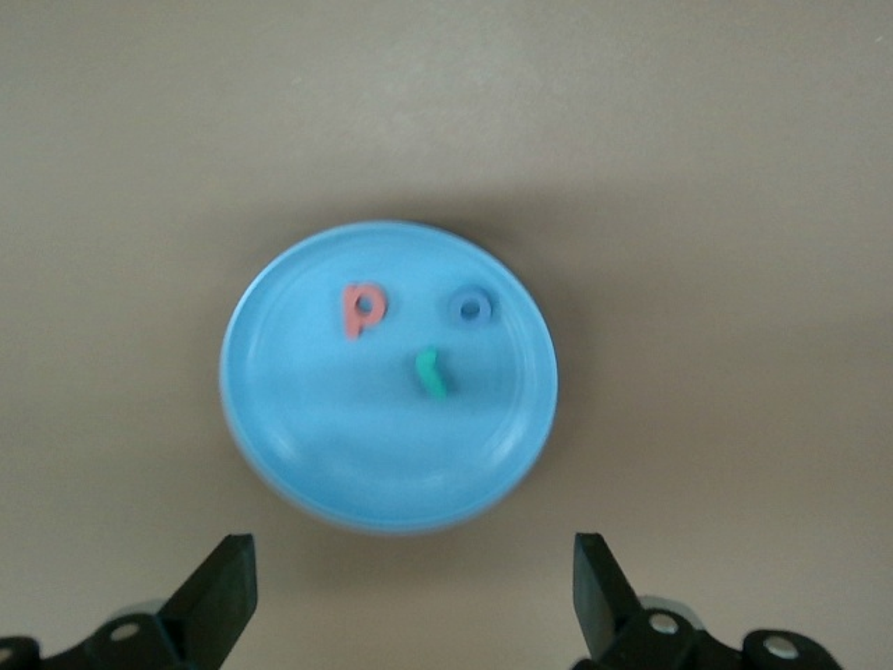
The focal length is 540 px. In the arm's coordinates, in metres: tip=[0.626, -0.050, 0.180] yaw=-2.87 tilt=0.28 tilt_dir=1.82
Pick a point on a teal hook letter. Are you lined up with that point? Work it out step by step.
Teal hook letter: at (433, 374)
Where the gripper would land: (434, 339)
Offset right in the picture ≈ -0.001 m
Offset up in the picture ≈ -0.022 m
Picture right, in the arm's axes = (cos(yaw), sin(yaw)) = (cos(-2.87), sin(-2.87)) = (-0.963, -0.268)
Picture up, in the arm's axes = (-sin(yaw), cos(yaw)) = (0.268, -0.963)
Move = offset right · picture right + offset up · picture up = -0.001 · (-0.963, -0.268) + (-0.022) · (0.268, -0.963) = (-0.005, 0.021) m
Target = tip + move = (0.626, -0.050) + (-0.005, 0.021) = (0.621, -0.029) m
Length of the move = √((-0.005)² + 0.021²) = 0.022 m
Lined up (within 0.02 m)? 0.022 ≥ 0.02, so no
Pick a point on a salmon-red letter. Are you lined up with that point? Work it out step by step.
Salmon-red letter: at (362, 311)
Where the gripper would land: (434, 339)
Offset right in the picture ≈ -0.043 m
Offset up in the picture ≈ 0.017 m
Picture right, in the arm's axes = (cos(yaw), sin(yaw)) = (cos(-2.87), sin(-2.87)) = (-0.963, -0.268)
Picture up, in the arm's axes = (-sin(yaw), cos(yaw)) = (0.268, -0.963)
Move = offset right · picture right + offset up · picture up = -0.043 · (-0.963, -0.268) + 0.017 · (0.268, -0.963) = (0.046, -0.005) m
Target = tip + move = (0.626, -0.050) + (0.046, -0.005) = (0.672, -0.055) m
Length of the move = √(0.046² + (-0.005)²) = 0.046 m
Lined up (within 0.02 m)? 0.046 ≥ 0.02, so no
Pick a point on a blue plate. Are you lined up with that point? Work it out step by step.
Blue plate: at (335, 433)
Where the gripper would land: (434, 339)
Offset right in the picture ≈ -0.065 m
Offset up in the picture ≈ -0.063 m
Picture right, in the arm's axes = (cos(yaw), sin(yaw)) = (cos(-2.87), sin(-2.87)) = (-0.963, -0.268)
Picture up, in the arm's axes = (-sin(yaw), cos(yaw)) = (0.268, -0.963)
Move = offset right · picture right + offset up · picture up = -0.065 · (-0.963, -0.268) + (-0.063) · (0.268, -0.963) = (0.046, 0.078) m
Target = tip + move = (0.626, -0.050) + (0.046, 0.078) = (0.672, 0.028) m
Length of the move = √(0.046² + 0.078²) = 0.091 m
Lined up (within 0.02 m)? 0.091 ≥ 0.02, so no
